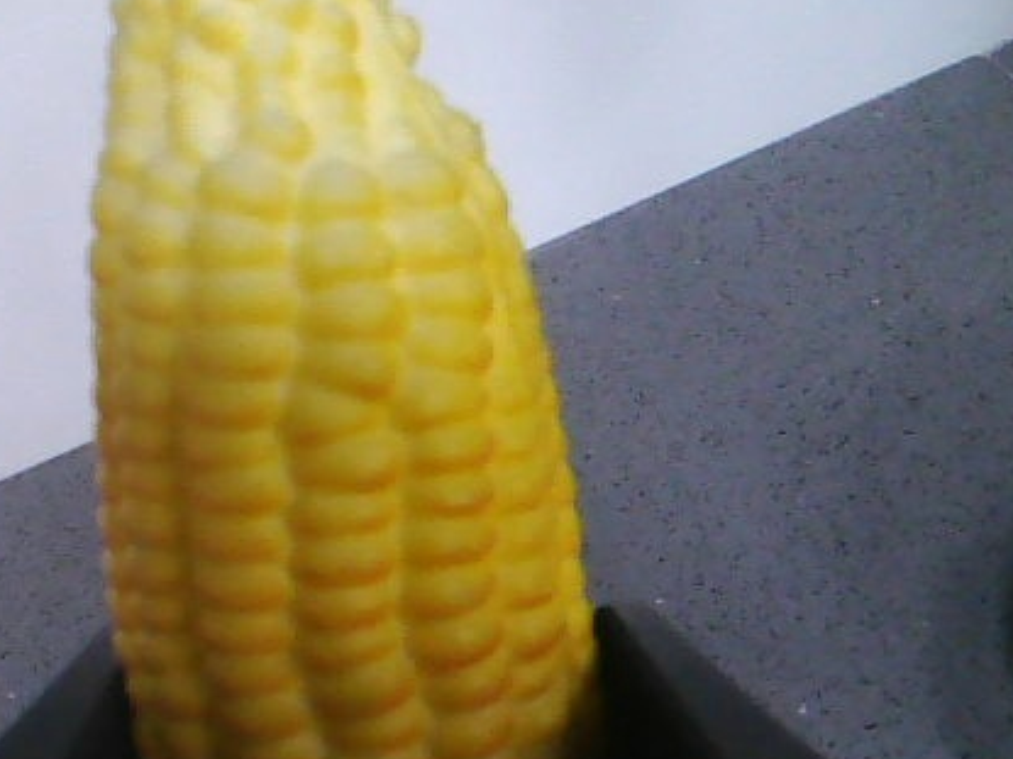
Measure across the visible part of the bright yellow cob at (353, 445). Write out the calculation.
Real size ≈ 3.8 cm
Endpoints: (101, 477), (556, 421)
Size in pixels = √((556 − 101)² + (477 − 421)²) = 458 px
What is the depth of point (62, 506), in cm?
57.1
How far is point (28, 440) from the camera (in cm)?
57.9
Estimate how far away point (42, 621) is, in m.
0.537
